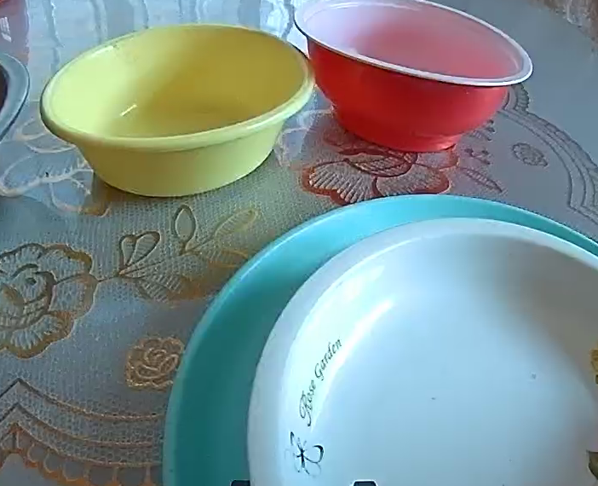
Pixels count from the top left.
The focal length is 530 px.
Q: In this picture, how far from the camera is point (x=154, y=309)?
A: ~176 mm
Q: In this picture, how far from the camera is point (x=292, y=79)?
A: ~224 mm
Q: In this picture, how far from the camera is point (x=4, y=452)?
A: ~133 mm
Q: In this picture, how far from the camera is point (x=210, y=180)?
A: ~210 mm
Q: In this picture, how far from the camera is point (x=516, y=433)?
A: ~143 mm
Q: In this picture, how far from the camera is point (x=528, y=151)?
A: ~275 mm
